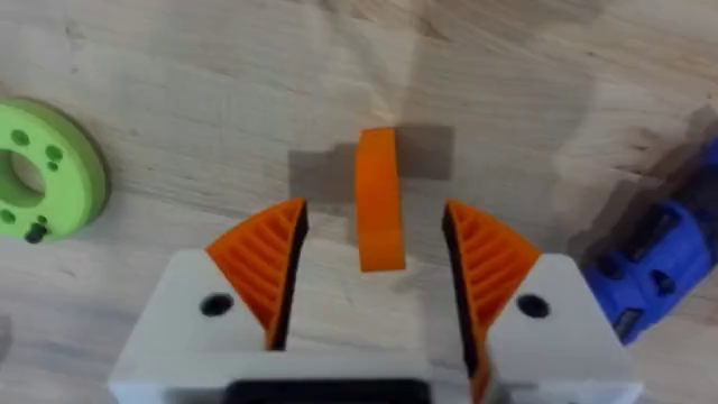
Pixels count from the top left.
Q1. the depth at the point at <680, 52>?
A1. 21.7 centimeters

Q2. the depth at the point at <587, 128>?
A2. 23.5 centimeters

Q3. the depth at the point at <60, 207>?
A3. 24.8 centimeters

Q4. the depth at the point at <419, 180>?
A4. 25.2 centimeters

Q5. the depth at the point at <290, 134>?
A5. 24.4 centimeters

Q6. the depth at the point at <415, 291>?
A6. 28.6 centimeters

